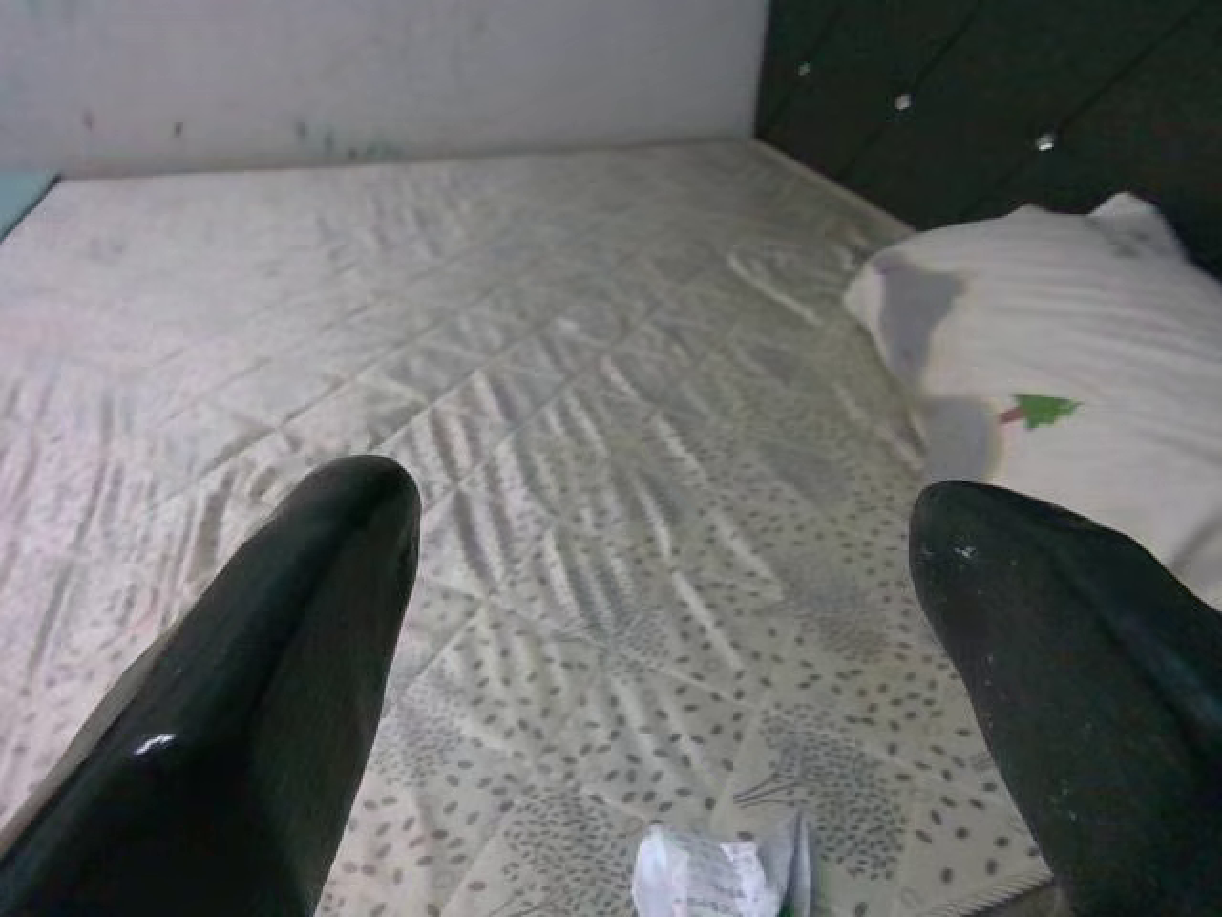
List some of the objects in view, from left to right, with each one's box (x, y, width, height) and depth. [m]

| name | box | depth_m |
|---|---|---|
| crumpled white wrapper | [632, 812, 181, 105] | 0.371 |
| white pillow | [846, 195, 376, 409] | 0.560 |

